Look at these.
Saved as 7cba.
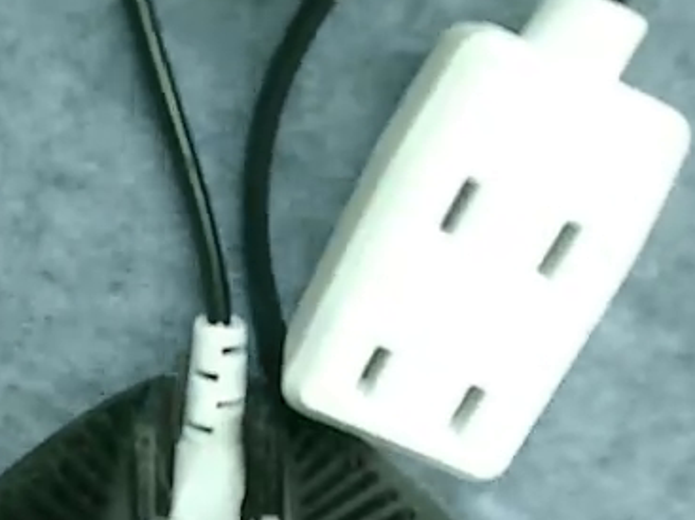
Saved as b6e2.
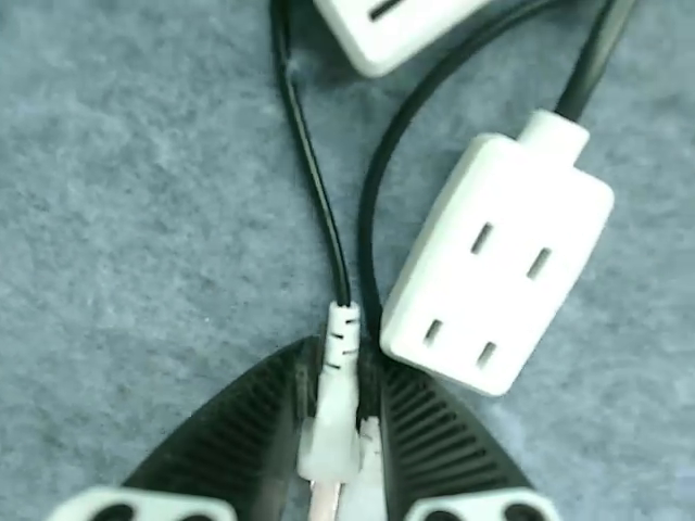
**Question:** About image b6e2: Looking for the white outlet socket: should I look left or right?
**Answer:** right

